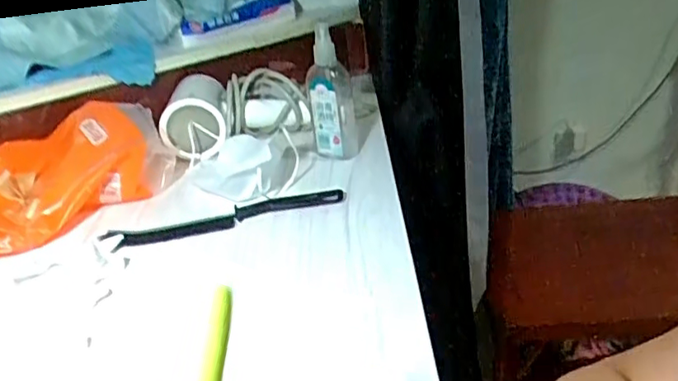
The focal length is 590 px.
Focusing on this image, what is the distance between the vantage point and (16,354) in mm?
415

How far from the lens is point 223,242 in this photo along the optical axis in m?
0.547

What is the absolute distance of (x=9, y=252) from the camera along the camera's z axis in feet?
1.767

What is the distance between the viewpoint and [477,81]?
1.822 ft

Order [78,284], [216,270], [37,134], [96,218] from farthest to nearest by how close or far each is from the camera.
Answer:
[37,134], [96,218], [216,270], [78,284]

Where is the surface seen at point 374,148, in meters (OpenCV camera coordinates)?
(0.042, -0.049, 0.685)

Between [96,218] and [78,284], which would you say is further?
[96,218]

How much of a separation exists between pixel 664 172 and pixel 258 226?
1259 millimetres

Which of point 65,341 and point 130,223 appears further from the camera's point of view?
point 130,223

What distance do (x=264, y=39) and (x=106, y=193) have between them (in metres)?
0.342

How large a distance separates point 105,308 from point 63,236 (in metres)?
0.148

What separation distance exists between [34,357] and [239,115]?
14.95 inches

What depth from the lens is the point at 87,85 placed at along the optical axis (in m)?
0.741

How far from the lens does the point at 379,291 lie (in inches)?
17.87

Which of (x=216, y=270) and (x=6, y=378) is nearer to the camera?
(x=6, y=378)

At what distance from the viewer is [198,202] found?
2.001 ft

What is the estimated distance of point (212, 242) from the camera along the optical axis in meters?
0.543

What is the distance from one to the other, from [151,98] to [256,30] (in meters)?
0.173

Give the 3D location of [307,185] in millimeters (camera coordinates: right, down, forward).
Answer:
(-32, -5, 599)

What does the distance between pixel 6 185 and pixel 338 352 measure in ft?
1.343

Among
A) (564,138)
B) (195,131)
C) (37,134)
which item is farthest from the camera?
(564,138)

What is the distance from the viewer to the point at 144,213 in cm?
63.8

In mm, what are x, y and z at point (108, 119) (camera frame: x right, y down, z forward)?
(-252, -77, 644)
